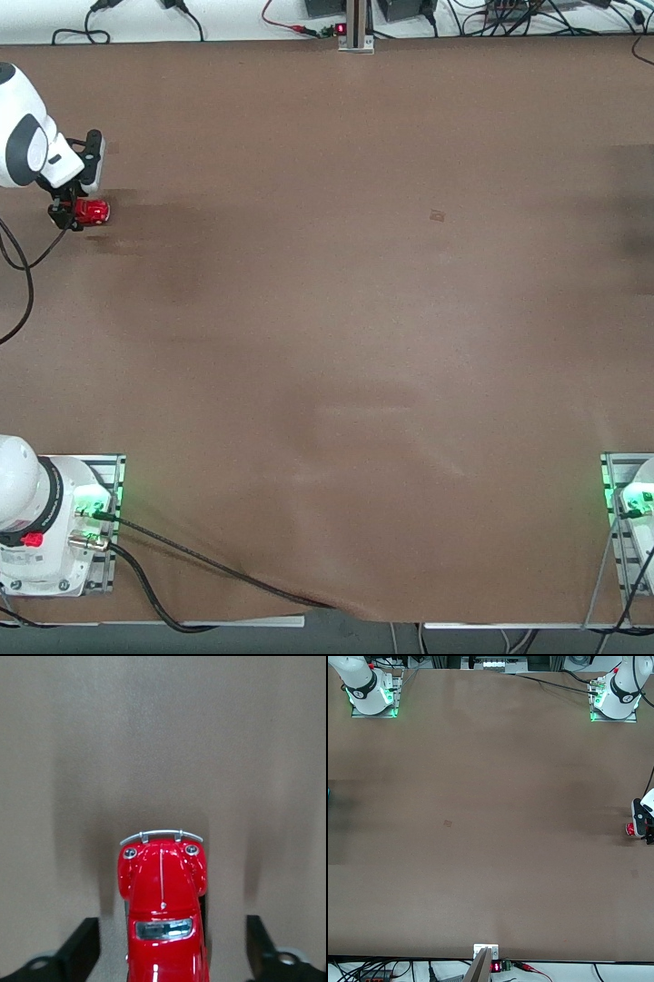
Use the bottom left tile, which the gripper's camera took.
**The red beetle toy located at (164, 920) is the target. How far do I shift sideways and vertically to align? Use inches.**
0.1 in to the left, 0.8 in up.

